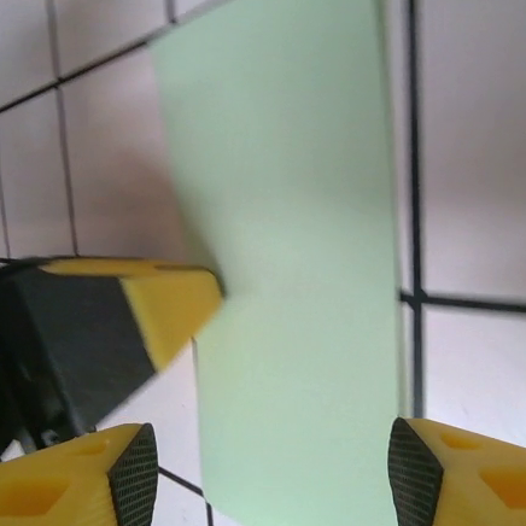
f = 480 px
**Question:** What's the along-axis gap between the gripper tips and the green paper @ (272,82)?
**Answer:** around 10.2 cm

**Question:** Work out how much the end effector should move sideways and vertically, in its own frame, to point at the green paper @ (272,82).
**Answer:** 0.1 cm to the right and 5.7 cm up

